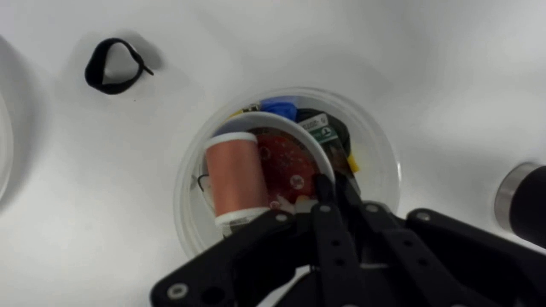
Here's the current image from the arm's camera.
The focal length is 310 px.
Tell me the distance from the camera to pixel (3, 37). Report lengths in centimeters. Roughly is fine.
~17 cm.
Need the closer of pixel (198, 227) and pixel (50, 72) to the camera.
Pixel (50, 72).
What is the depth value of pixel (310, 77)? Report lengths in centimeters. Roughly is fine.
~22 cm.
Which of pixel (445, 12) and pixel (503, 178) is at the front, depth-wise?
Pixel (445, 12).
Could you check if pixel (304, 86) is closer to the camera than 10 cm?
No.
